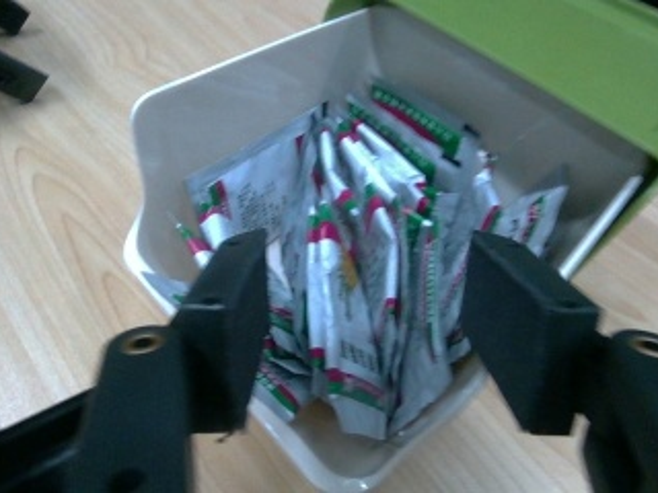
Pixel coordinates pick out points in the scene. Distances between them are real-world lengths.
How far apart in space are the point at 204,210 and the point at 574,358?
14.6 cm

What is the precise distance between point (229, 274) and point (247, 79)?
116 mm

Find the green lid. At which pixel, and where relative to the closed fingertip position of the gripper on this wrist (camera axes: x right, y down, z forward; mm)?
(589,62), offset (97, -80, 66)

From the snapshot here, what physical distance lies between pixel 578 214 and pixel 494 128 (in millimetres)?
51

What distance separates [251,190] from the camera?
0.210 meters

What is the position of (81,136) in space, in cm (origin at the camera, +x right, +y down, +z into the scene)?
(-16.3, -7.2, 28.9)

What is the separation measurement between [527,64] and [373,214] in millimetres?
79

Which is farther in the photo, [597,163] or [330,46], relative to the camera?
[330,46]

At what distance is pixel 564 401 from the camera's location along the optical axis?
2.97 inches

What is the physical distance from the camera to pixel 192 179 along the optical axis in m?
0.183

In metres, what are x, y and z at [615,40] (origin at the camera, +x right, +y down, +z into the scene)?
(0.127, -0.092, 0.199)

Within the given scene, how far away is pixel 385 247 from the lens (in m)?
0.174

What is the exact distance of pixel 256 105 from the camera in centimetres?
18.6

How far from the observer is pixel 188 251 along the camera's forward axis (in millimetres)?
190

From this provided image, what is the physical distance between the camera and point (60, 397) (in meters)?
0.191

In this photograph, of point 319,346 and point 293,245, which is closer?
point 319,346

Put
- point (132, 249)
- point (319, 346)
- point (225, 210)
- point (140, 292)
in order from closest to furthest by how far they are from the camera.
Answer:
point (319, 346)
point (132, 249)
point (225, 210)
point (140, 292)

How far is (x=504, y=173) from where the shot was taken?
20.6cm

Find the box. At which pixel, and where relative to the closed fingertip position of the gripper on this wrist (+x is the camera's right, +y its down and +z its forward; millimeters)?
[227, 114], offset (-48, -59, 65)
